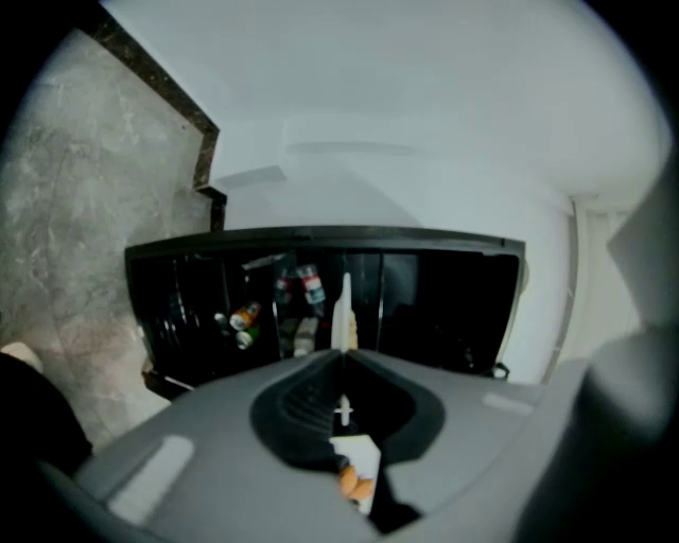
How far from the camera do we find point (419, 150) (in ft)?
1.72

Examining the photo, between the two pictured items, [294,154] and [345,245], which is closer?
[345,245]

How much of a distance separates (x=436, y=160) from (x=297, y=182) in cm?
60.0

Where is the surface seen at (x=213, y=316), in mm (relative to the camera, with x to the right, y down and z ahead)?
(-400, 145, 416)

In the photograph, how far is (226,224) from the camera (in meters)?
0.59

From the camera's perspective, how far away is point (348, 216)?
590mm

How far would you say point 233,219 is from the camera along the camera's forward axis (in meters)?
0.58

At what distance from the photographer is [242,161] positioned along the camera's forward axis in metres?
0.47

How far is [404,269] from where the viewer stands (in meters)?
0.56

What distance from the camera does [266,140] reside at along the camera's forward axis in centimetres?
46.2

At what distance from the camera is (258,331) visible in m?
0.47

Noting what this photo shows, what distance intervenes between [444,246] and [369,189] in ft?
1.44

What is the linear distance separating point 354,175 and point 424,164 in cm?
31.0

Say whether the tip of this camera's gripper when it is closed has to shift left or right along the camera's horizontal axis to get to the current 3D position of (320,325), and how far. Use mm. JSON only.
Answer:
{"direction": "left", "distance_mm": 76}

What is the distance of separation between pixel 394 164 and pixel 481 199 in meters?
0.46

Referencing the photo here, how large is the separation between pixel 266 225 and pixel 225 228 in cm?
20.2

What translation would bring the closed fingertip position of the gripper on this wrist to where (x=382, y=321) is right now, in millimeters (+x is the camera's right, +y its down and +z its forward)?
(152, 144, 477)

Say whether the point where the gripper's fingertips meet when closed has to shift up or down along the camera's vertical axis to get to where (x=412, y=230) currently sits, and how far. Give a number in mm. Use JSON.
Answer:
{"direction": "up", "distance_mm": 116}

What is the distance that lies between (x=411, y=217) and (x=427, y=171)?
8.90 inches

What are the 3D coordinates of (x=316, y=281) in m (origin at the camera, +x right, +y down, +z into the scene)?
(-0.076, 0.034, 0.499)

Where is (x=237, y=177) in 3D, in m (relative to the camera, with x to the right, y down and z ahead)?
(-0.396, -0.356, 0.496)

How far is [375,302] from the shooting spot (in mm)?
574

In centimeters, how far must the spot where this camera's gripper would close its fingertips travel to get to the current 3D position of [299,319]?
45.3

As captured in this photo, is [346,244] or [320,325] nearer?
[346,244]
